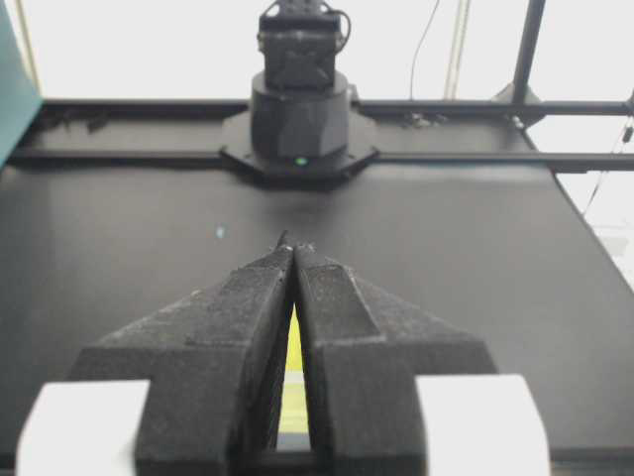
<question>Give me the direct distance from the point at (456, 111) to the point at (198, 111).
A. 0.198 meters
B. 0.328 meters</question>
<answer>B</answer>
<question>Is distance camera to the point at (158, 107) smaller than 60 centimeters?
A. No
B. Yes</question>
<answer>A</answer>
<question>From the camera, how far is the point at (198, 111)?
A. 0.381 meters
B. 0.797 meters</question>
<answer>B</answer>
